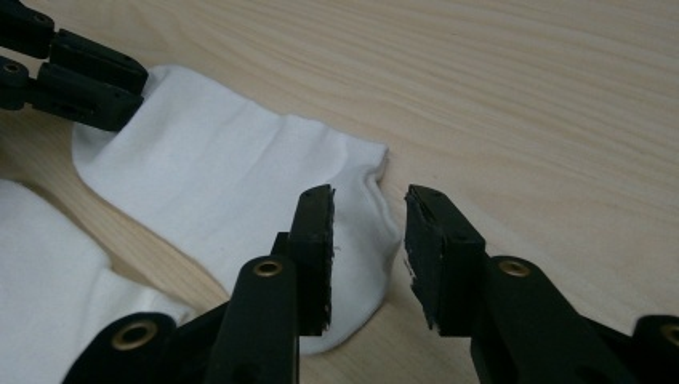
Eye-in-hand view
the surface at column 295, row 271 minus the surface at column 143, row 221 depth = -8.9 centimetres
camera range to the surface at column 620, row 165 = 14.8 centimetres
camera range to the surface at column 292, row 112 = 18.0 centimetres
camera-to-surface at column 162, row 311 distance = 12.6 centimetres
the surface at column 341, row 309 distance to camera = 11.7 centimetres
